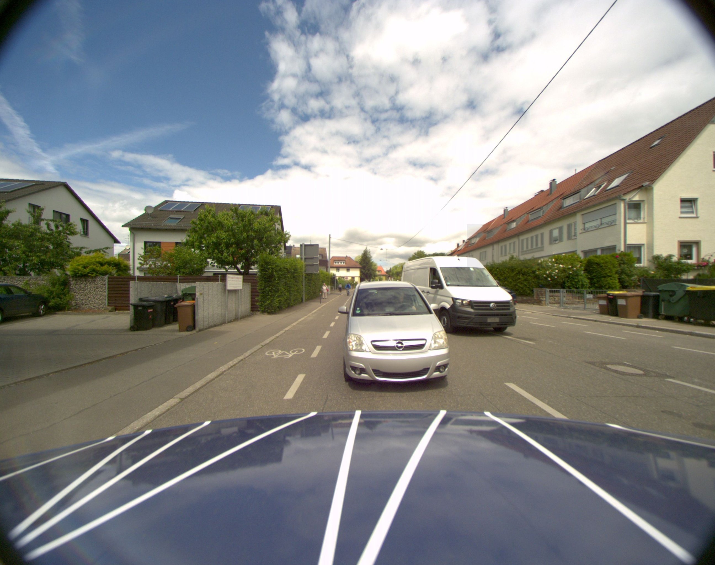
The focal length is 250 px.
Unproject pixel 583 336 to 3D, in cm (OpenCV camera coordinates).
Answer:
(720, 163, 806)

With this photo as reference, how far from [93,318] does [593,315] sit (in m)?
23.8

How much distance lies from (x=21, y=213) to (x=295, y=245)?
41050 millimetres

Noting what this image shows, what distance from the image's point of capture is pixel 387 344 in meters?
3.56

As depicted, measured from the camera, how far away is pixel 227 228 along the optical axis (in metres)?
11.8

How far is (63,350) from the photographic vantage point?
634cm

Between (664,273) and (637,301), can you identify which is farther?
(664,273)

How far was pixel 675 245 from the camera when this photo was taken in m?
16.2

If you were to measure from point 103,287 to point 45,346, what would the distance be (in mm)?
7939

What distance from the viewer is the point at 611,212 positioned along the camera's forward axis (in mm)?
17705

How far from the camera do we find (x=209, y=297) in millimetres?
8892

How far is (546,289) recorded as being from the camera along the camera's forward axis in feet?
53.7

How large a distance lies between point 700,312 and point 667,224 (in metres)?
12.7

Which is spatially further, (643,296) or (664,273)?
(664,273)

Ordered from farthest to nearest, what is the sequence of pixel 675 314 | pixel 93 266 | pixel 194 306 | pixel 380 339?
pixel 93 266, pixel 675 314, pixel 194 306, pixel 380 339

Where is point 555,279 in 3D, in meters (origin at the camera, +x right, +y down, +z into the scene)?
(12.63, -0.37, 16.11)

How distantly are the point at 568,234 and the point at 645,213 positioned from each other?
22.1 feet

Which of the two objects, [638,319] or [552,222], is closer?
[638,319]

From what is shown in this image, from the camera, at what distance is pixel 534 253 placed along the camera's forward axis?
28394mm

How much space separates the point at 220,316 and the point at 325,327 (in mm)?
4005

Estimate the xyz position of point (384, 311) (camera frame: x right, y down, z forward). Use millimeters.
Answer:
(647, 649, 6360)

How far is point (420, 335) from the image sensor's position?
378 centimetres

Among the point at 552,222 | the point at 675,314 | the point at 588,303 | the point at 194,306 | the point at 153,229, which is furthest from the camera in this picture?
the point at 552,222
